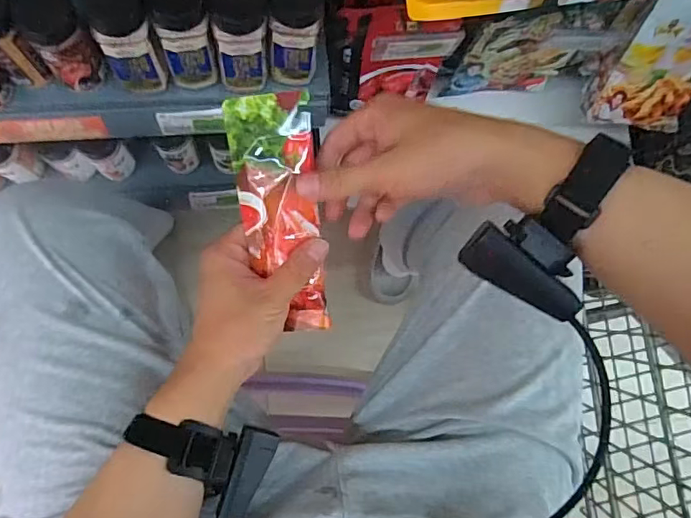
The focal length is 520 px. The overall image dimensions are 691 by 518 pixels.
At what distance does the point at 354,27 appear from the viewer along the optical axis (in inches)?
25.77

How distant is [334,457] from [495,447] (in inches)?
5.06

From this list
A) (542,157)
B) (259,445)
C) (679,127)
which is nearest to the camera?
(542,157)

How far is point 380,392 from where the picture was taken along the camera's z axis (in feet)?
1.591

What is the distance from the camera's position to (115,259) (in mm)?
444

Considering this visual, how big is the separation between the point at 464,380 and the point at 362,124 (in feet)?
0.747

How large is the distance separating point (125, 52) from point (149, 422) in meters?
0.368

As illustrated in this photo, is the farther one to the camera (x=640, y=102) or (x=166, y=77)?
(x=640, y=102)

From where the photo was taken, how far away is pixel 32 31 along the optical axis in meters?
0.502

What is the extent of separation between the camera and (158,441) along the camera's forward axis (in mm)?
358

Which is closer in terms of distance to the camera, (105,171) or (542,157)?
(542,157)

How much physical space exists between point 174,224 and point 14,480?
1.705 feet

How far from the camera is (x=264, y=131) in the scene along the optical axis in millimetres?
368

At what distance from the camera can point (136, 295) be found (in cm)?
44.8

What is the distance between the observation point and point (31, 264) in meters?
0.402

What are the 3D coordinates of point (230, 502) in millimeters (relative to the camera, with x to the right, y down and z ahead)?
(-85, 181, 385)

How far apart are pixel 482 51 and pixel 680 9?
25.1 cm

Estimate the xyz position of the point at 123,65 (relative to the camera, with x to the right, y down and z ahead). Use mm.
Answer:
(-233, -203, 543)

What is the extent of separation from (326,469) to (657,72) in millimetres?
735

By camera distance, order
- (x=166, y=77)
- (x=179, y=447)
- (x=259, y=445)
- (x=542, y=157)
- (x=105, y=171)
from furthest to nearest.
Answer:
(x=105, y=171) → (x=166, y=77) → (x=259, y=445) → (x=179, y=447) → (x=542, y=157)

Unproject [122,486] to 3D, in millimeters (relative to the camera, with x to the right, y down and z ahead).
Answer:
(-147, 150, 340)

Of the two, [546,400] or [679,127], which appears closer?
[546,400]

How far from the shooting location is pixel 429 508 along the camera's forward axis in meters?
0.416
